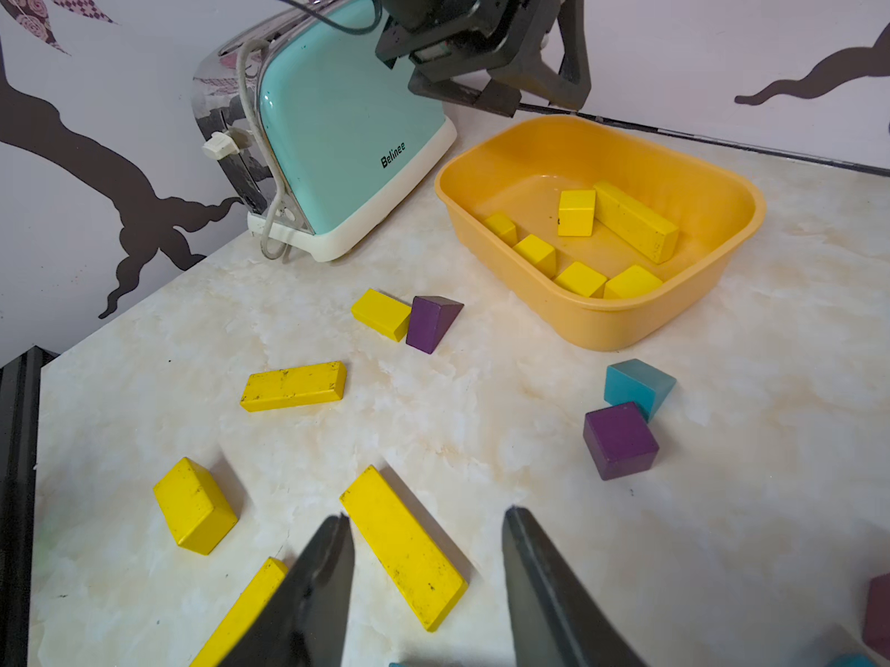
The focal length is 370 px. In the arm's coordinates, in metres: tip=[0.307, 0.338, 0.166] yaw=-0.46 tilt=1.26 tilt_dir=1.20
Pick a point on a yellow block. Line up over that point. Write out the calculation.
Yellow block: at (427, 580)
Going straight down, the gripper lands at: (497, 634)
Offset right in the image ≈ -0.035 m
Offset up in the image ≈ 0.021 m
Image right, in the arm's axes = (cos(yaw), sin(yaw)) = (cos(-0.46), sin(-0.46)) = (0.896, -0.444)
Image up, in the arm's axes = (-sin(yaw), cos(yaw)) = (0.444, 0.896)
Move = offset right × image right + offset up × image up = -0.035 × (0.896, -0.444) + 0.021 × (0.444, 0.896) = (-0.022, 0.034) m
Goal = tip + move = (0.307, 0.338) + (-0.022, 0.034) = (0.285, 0.372) m
Length of the move = √((-0.022)² + 0.034²) = 0.040 m
Lined up before moving (within 0.02 m)? 0.040 ≥ 0.02, so no
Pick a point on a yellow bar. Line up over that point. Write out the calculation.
Yellow bar: at (305, 385)
Going straight down, the gripper lands at: (497, 634)
Offset right in the image ≈ -0.143 m
Offset up in the image ≈ 0.157 m
Image right, in the arm's axes = (cos(yaw), sin(yaw)) = (cos(-0.46), sin(-0.46)) = (0.896, -0.444)
Image up, in the arm's axes = (-sin(yaw), cos(yaw)) = (0.444, 0.896)
Move = offset right × image right + offset up × image up = -0.143 × (0.896, -0.444) + 0.157 × (0.444, 0.896) = (-0.058, 0.204) m
Goal = tip + move = (0.307, 0.338) + (-0.058, 0.204) = (0.249, 0.542) m
Length of the move = √((-0.058)² + 0.204²) = 0.212 m
Lined up before moving (within 0.02 m)? 0.212 ≥ 0.02, so no
